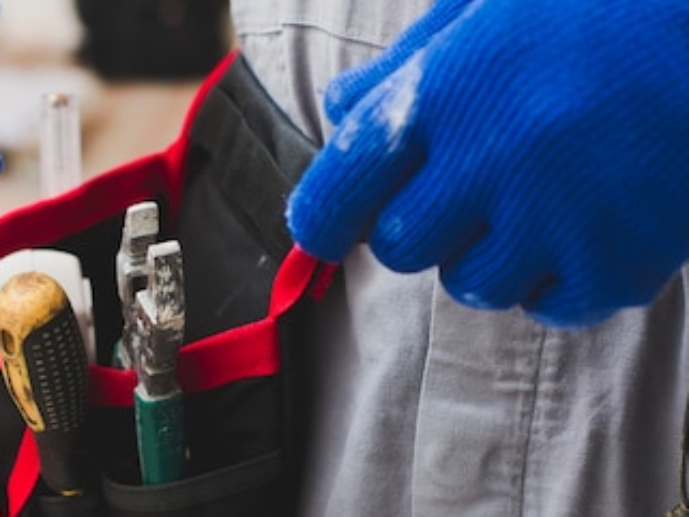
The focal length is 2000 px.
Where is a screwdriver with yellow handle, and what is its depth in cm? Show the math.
Pixel: (46, 374)
Endpoints: (24, 273), (69, 494)
Size in the image = √((69 - 24)² + (494 - 273)²) = 226 px
Actual size ≈ 9.6 cm
Depth = focal length × actual size / size in the image = 2000 × 9.6 / 226 = 85.0 cm
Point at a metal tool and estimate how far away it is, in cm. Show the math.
Pixel: (159, 367)
Endpoints: (155, 483), (164, 241)
Size in the image = √((164 - 155)² + (483 - 241)²) = 242 px
Actual size ≈ 10.4 cm
Depth = focal length × actual size / size in the image = 2000 × 10.4 / 242 = 86.0 cm
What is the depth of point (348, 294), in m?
0.875
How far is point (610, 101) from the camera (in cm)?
67.8
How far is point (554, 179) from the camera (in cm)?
68.7
